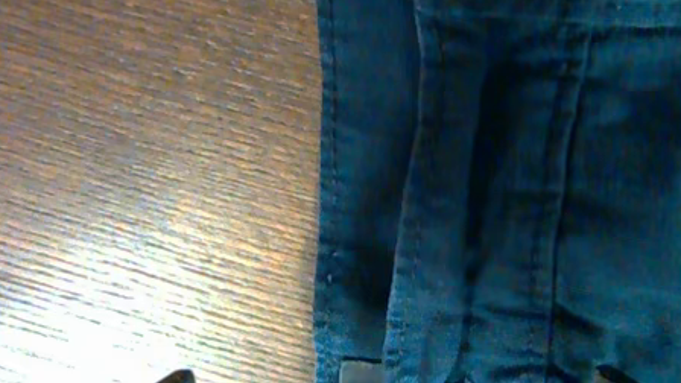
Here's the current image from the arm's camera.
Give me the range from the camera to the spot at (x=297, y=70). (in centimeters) about 10.5 cm
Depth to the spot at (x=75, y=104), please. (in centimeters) about 11.7 cm
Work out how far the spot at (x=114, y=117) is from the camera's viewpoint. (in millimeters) about 116 mm
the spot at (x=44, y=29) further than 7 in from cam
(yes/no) no
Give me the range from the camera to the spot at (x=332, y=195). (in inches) about 4.3 in
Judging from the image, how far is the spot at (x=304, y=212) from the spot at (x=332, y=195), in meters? about 0.008 m
